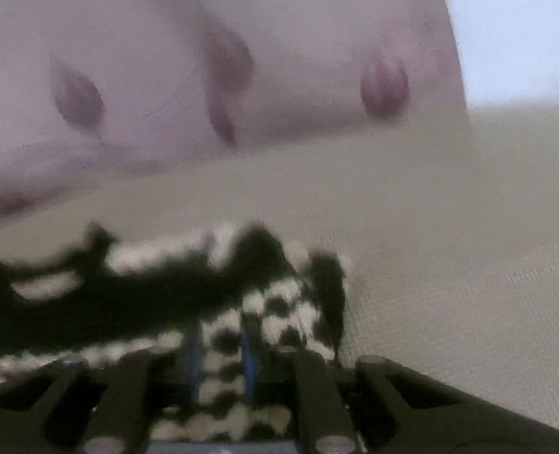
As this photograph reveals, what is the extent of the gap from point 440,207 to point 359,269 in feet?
0.276

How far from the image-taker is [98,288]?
0.232m

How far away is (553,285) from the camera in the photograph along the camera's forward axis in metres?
0.183

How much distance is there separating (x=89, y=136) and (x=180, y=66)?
12.1 centimetres

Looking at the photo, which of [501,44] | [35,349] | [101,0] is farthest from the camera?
[501,44]

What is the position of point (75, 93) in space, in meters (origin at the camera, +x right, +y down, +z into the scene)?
(-0.195, -0.134, 0.333)

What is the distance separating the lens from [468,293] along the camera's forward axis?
0.195 m

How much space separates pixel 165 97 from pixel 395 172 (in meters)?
0.220

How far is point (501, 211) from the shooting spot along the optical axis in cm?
24.3

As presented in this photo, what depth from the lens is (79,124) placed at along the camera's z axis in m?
0.352

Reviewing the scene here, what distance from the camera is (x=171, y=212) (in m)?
0.312

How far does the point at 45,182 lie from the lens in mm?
375

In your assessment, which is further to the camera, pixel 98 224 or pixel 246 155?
pixel 246 155

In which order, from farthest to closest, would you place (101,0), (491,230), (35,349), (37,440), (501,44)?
(501,44), (101,0), (491,230), (35,349), (37,440)

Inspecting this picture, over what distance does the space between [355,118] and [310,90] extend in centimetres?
5.6

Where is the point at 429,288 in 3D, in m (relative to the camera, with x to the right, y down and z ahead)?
(0.084, 0.033, 0.205)

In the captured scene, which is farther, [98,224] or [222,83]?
[222,83]

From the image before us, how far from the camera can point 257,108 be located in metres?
0.349

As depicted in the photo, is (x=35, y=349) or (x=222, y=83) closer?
(x=35, y=349)

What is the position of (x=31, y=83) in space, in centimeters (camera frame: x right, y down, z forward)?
(-23.9, -14.6, 31.5)

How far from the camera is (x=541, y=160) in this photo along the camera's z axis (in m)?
0.284

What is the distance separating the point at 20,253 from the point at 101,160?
5.14 inches

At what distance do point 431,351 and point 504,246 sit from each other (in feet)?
0.305
